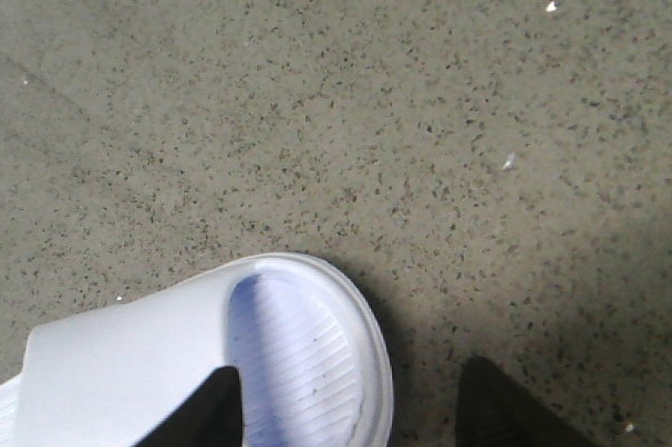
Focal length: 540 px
- Operator question: is the slipper seen at (107, 373) on the right of the gripper?
- No.
- how far ahead of the gripper tips is the slipper seen at (107, 373) along its axis
Report lengths in cm.
- Roughly 6.5 cm.
